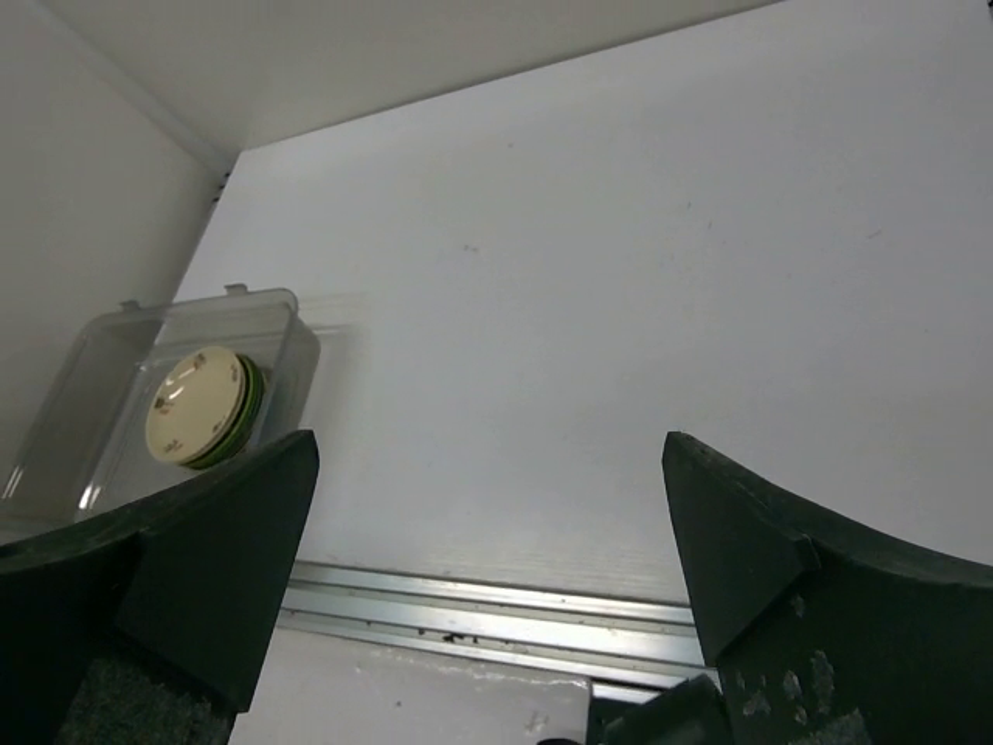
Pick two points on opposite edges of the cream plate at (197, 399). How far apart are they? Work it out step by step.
Physical size ≈ 15.4 cm
Opposite edges: (158, 460), (231, 351)
Size in the image = √((231 - 158)² + (460 - 351)²) = 131 px
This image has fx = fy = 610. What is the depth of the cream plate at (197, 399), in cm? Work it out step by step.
Distance = focal length · physical size / size in the image = 610 · 15.4 / 131 = 71.7 cm
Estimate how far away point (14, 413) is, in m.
0.821
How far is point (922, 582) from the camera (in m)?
0.060
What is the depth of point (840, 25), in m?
0.672
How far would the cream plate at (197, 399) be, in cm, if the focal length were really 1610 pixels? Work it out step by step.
Distance = focal length · physical size / size in the image = 1610 · 15.4 / 131 = 189.3 cm
